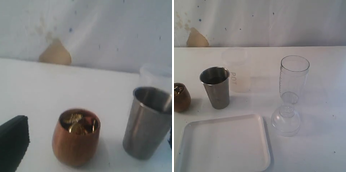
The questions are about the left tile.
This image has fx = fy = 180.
Operator: Judging from the image, how far is the steel tumbler at pixel (150, 122) from the spot at (156, 24)? Use a full sentence.
Robot: The distance from the steel tumbler at pixel (150, 122) to the spot at (156, 24) is 0.476 metres.
Operator: Distance of the brown wooden cup at pixel (76, 137) relative to the spot at (105, 164)? Use a full sentence.
Robot: distance from the spot at (105, 164) to the brown wooden cup at pixel (76, 137) is roughly 0.097 metres
Operator: Say the depth of the steel tumbler at pixel (150, 122). Use a full sentence.
Robot: The range from the camera to the steel tumbler at pixel (150, 122) is 0.278 metres.
